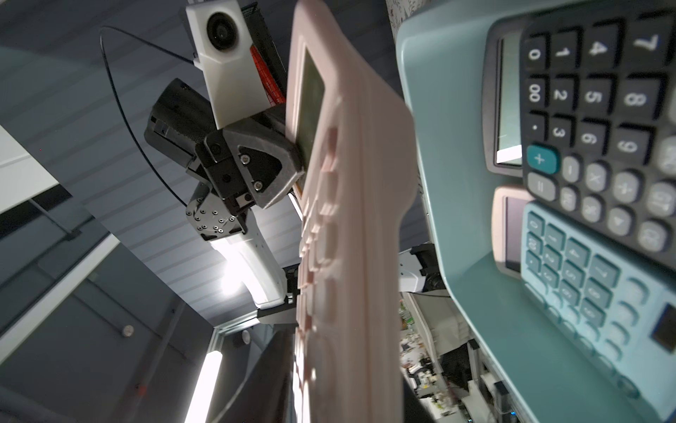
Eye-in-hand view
Depth-wise, along the approach, the black calculator at x=597, y=71 lies in front of the fingers by 7.2 centimeters.
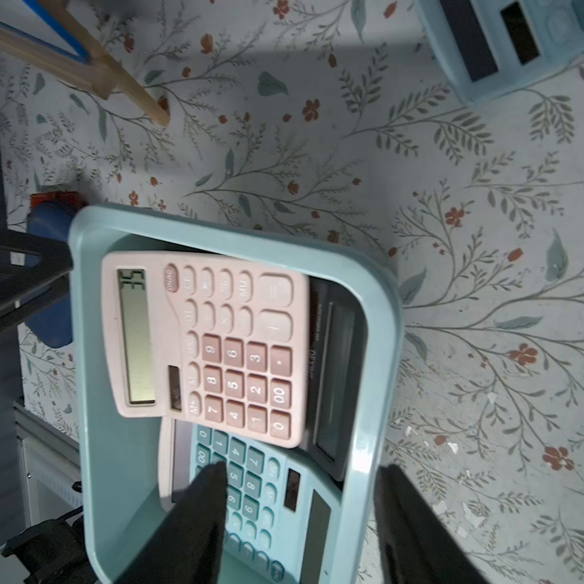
Depth-wise, along the approach, the blue calculator at x=501, y=44 lies in front of the fingers by 17.9 centimeters.
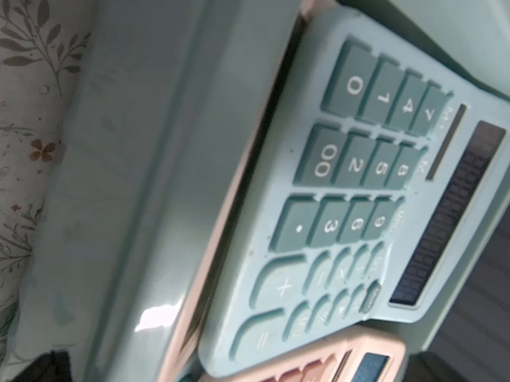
Depth-wise, along the approach, the calculator at x=386, y=154 lies in front of the fingers by 5.1 centimeters.
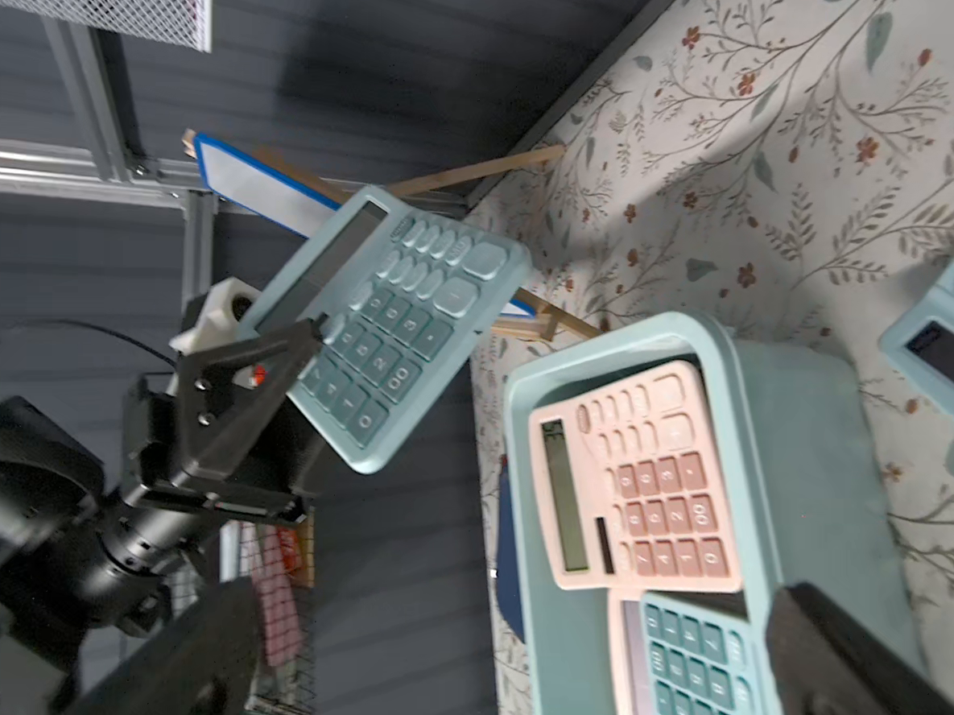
Depth-wise, along the approach, the pink calculator at x=630, y=490 lies in front of the fingers by 20.1 centimeters.
